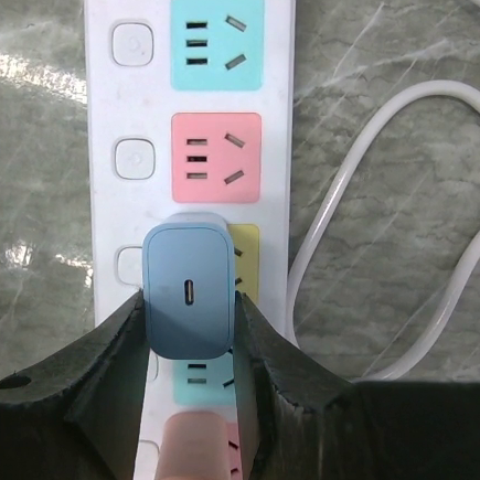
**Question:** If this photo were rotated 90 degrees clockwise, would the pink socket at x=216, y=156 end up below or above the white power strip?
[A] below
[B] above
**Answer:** A

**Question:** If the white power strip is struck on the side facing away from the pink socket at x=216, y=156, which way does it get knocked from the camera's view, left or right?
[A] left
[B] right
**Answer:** B

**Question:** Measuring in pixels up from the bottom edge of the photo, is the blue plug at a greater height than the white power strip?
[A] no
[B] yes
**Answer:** A

